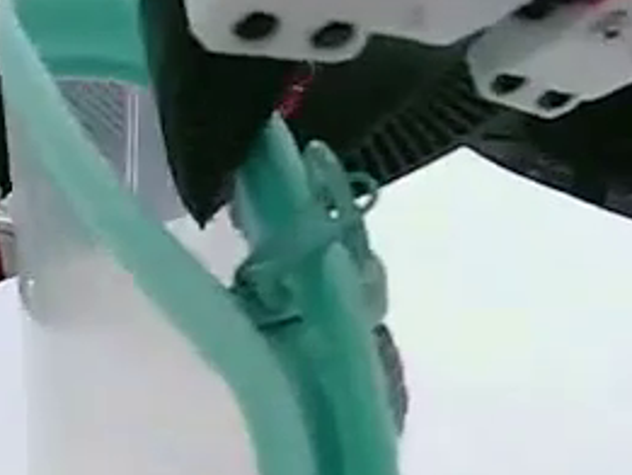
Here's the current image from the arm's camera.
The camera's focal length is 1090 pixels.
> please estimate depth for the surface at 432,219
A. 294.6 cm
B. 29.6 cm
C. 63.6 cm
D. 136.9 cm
C.
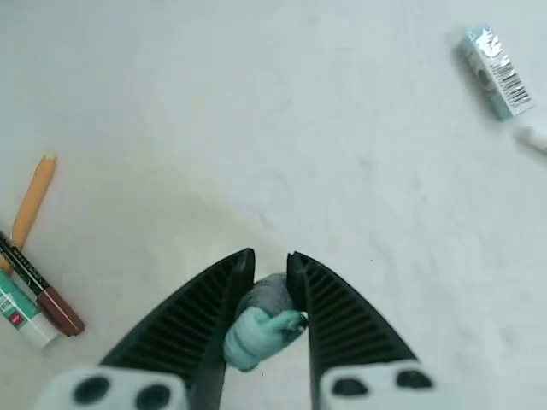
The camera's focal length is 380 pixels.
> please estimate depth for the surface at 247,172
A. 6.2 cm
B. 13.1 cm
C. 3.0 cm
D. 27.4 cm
D.
